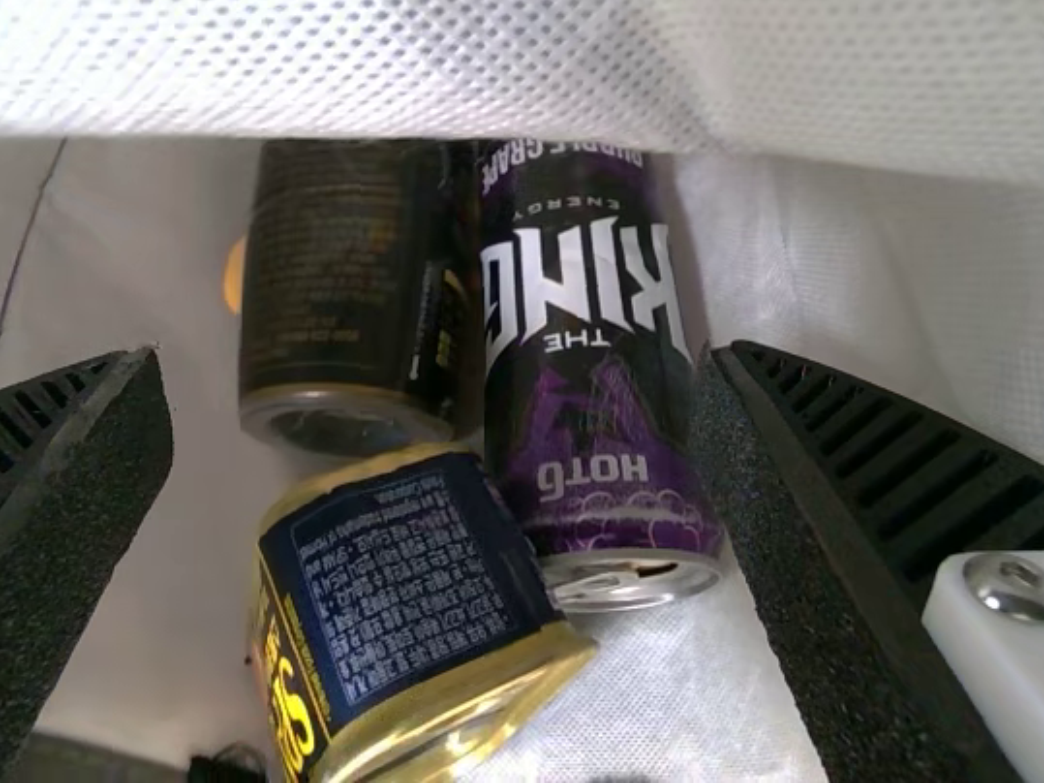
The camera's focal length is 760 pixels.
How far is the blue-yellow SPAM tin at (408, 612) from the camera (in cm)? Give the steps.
Physical size ≈ 6.5 cm
Endpoints: (265, 701), (526, 541)
Size in pixels = √((526 − 265)² + (701 − 541)²) = 306 px
Distance from the camera = focal length × physical size / size in pixels = 760 × 6.5 / 306 = 16.1 cm
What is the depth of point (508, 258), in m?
0.210
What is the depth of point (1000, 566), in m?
0.063
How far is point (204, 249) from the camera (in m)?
0.279
